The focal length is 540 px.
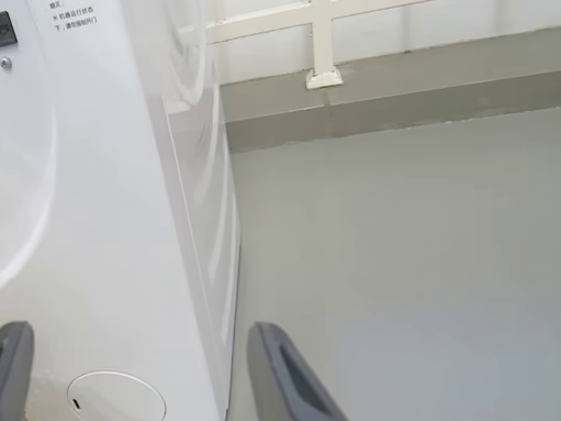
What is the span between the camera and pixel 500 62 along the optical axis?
120.9cm

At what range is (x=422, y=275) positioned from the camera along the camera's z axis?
31.74 inches

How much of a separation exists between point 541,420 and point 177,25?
50.6 centimetres

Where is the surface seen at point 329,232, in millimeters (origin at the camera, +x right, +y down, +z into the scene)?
(76, 37, 921)

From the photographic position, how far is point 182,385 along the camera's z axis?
0.52 metres

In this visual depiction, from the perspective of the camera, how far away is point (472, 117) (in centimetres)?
118.6

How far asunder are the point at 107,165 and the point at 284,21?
80.9cm

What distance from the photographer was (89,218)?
41.1cm

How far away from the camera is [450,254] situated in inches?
33.10

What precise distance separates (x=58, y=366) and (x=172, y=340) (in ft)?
0.42

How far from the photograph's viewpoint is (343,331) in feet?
2.35

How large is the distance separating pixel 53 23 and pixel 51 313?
10.25 inches

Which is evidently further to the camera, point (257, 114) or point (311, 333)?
point (257, 114)

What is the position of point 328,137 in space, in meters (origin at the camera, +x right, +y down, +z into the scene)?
(0.091, -0.143, 1.162)

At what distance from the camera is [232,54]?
1193 mm

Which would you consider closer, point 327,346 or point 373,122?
point 327,346

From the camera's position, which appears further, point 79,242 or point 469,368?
point 469,368

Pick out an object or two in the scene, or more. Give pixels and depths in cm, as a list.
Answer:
- washing machine (101, 219): 41.1 cm
